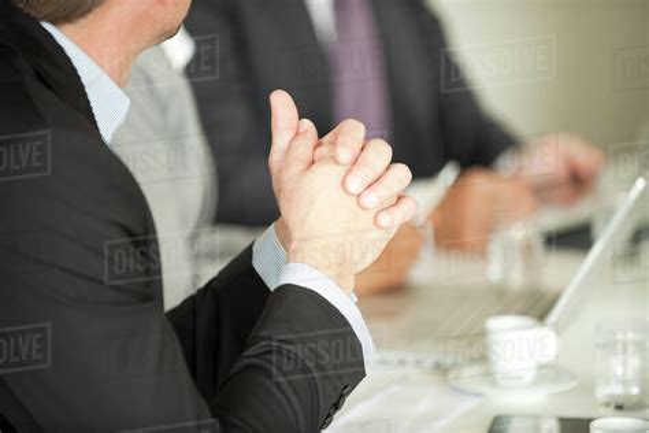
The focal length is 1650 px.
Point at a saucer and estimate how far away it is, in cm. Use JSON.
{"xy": [493, 389], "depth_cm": 174.7}
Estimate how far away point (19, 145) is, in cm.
136.9
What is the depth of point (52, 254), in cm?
134.2
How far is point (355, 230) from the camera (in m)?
1.53
